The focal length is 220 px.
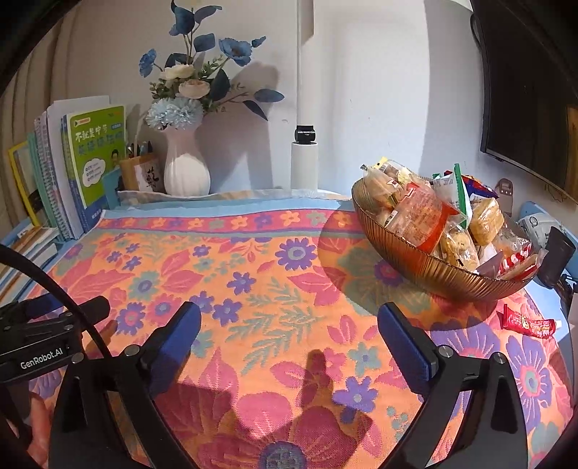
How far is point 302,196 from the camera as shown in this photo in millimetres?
376

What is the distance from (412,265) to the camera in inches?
6.34

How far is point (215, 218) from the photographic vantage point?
347 millimetres

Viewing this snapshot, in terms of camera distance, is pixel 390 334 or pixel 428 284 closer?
pixel 390 334

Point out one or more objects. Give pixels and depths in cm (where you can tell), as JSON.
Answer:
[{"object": "amber ribbed bowl", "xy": [434, 267], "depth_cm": 14.2}, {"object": "dark monitor", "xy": [527, 90]}]

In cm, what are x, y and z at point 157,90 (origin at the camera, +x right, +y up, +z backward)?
(-25.1, 29.3, -30.1)

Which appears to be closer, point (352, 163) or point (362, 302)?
point (362, 302)

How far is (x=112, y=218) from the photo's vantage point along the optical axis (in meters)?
0.359

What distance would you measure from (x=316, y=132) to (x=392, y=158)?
17.0 cm

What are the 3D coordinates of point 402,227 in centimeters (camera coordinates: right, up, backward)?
(9.9, 1.2, -17.3)

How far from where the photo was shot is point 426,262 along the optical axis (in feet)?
0.478

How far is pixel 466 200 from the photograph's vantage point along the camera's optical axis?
16.7cm

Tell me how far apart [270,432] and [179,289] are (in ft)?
0.559

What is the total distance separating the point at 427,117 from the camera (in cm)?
34.9

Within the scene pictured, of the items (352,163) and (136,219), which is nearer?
(136,219)

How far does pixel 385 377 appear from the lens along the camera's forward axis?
0.439 feet

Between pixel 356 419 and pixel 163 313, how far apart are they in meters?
0.193

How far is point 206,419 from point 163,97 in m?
0.466
